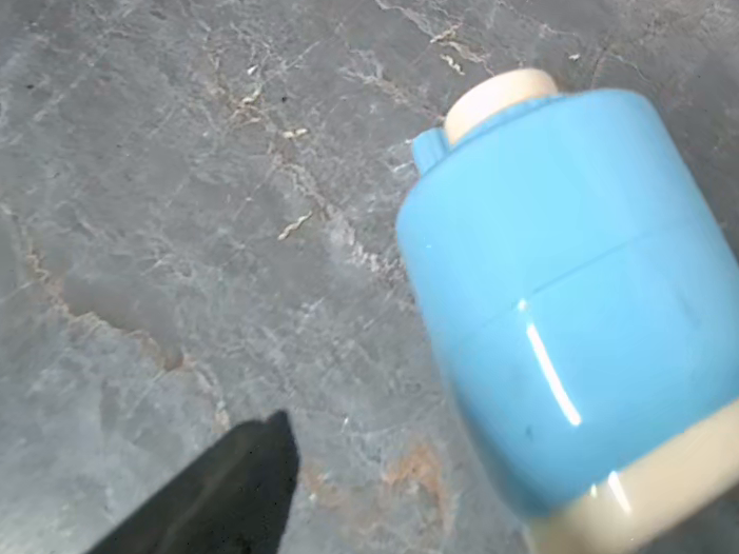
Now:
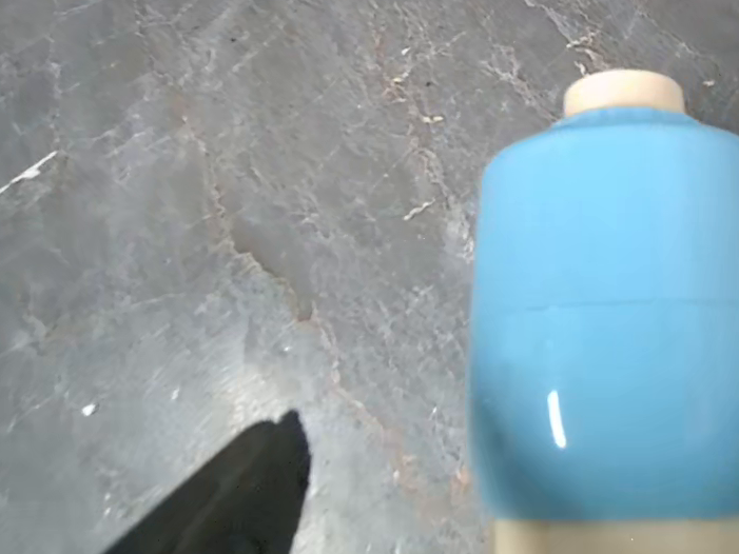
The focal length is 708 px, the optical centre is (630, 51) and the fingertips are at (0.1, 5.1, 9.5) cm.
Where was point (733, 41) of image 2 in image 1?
[590, 17]
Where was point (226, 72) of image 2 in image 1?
[25, 122]
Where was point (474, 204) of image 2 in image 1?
[372, 208]
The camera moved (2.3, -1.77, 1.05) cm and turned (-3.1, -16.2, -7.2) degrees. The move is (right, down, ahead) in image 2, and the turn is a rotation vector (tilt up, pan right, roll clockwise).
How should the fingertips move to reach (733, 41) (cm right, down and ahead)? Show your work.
Same point in image 1: (590, 17)
Lens distortion: small
Without the rotation = (590, 17) rotated by (3.1, 16.2, 7.2) degrees = (800, -15)
Shift in x = 800 - 733 = 67 px
Pixels from centre = 800 - 630 = 170 px
Depth = (focal length × move right - pixels from centre × move ahead) / shift = (708 × 2.3 - 170 × 1.05) / 67 = (1628.4 - 178.5) / 67 = 1449.9 / 67 = 21.6 cm
Right of the camera = (x - centre x) × depth / focal length = (733 - 630) × 21.6 / 708 = 3.1 cm
Down from the camera = (y - centre y) × depth / focal length = (41 - 51) × 21.6 / 708 = -0.3 cm
Offset = (right, down, depth) - fingertips = (3.1, -0.3, 21.6) - (0.1, 5.1, 9.5) = (3.0, -5.4, 12.1) cm
Would the fingertips close on that exact spot? no
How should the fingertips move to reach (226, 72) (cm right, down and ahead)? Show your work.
Same point in image 1: (25, 122)
Lens distortion: small
Without the rotation = (25, 122) rotated by (3.1, 16.2, 7.2) degrees = (309, 22)
Shift in x = 309 - 226 = 83 px
Pixels from centre = 309 - 630 = -321 px
Depth = (focal length × move right - pixels from centre × move ahead) / shift = (708 × 2.3 - (-321) × 1.05) / 83 = (1628.4 - (-337.05)) / 83 = 1965.45 / 83 = 23.7 cm
Right of the camera = (x - centre x) × depth / focal length = (226 - 630) × 23.7 / 708 = -13.5 cm
Down from the camera = (y - centre y) × depth / focal length = (72 - 51) × 23.7 / 708 = 0.7 cm
Offset = (right, down, depth) - fingertips = (-13.5, 0.7, 23.7) - (0.1, 5.1, 9.5) = (-13.6, -4.4, 14.2) cm
Would the fingertips close on that exact spot? no
